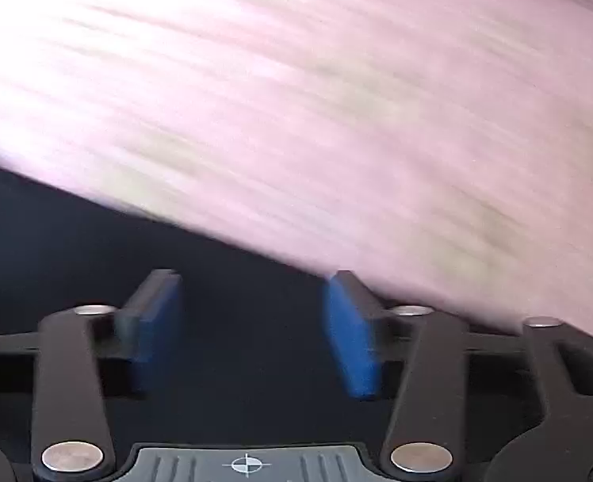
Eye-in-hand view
What depth does the camera see the point at 545,131 at in millimetres? Roughly is fine. Digits only.
=> 339
What depth would a depth sensor at the camera report for the point at 304,108 in millimetres? Roughly is fine. Digits only.
=> 319
distance from the point at 465,209 to the point at 304,108 in millimetres? Roughly is fine. Digits only.
=> 103
Estimate the extra distance from the camera to the point at 212,0 compared with the point at 587,315. Answer in millimetres. Roughly is fine. Digits only.
=> 86
Compute the depth of the point at 519,1 in camera coordinates. Answer in millimetres. Roughly is fine. Digits only.
=> 412
For the point at 407,59 and the point at 465,209, how much farther from the camera is the first in millimetres? Roughly is fine. Digits only.
=> 60
